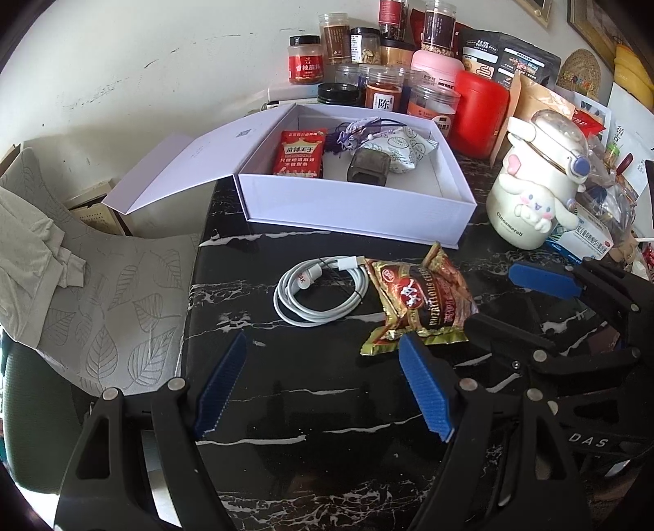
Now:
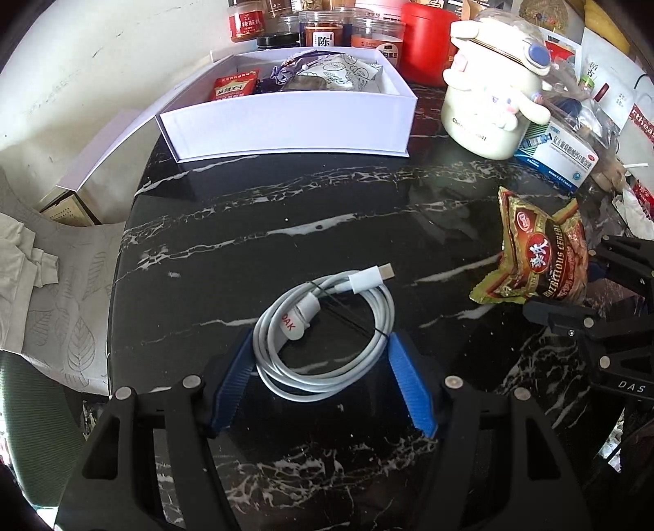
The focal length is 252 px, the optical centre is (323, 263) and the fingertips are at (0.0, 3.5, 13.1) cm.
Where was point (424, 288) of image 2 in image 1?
[461, 370]
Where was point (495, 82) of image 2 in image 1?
[539, 188]
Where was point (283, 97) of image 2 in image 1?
[362, 188]
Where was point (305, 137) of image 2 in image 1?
[375, 225]
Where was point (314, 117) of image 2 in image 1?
[388, 211]
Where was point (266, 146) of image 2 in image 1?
[338, 225]
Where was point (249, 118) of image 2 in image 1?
[329, 199]
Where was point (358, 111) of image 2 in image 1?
[426, 210]
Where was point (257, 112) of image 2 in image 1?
[338, 196]
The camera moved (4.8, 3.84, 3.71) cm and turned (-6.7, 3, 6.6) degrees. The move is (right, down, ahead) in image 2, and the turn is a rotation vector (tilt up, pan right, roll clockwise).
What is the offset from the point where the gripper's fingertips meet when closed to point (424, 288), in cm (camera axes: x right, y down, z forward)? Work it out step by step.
Same point in image 1: (461, 370)
Lens distortion: too large to triangulate
Depth by eye ≈ 14.3 cm
Right of the camera ≈ 6.1 cm
Down from the camera ≈ 1.6 cm
Offset = (right, down, depth) − fingertips = (6.1, 1.6, 14.3) − (0.0, 3.5, 13.1) = (6.1, -1.9, 1.2) cm
Would the fingertips close on that exact spot? no
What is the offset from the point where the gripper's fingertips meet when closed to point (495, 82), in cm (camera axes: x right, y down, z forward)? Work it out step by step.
Same point in image 1: (539, 188)
Lens distortion: too large to triangulate
Depth by eye ≈ 13.1 cm
Right of the camera ≈ 14.4 cm
Down from the camera ≈ -15.2 cm
Offset = (right, down, depth) − fingertips = (14.4, -15.2, 13.1) − (0.0, 3.5, 13.1) = (14.4, -18.7, 0.0) cm
Would the fingertips close on that exact spot? no
